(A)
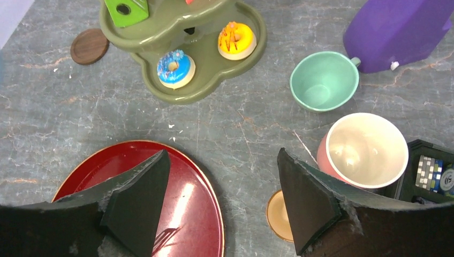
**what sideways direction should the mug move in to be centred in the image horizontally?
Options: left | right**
left

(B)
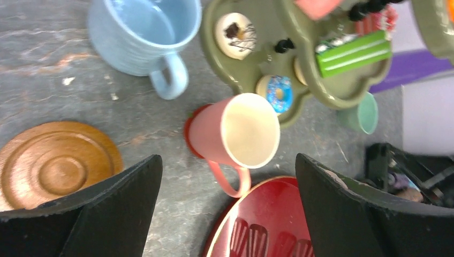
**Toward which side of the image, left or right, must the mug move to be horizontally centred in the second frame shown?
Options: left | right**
right

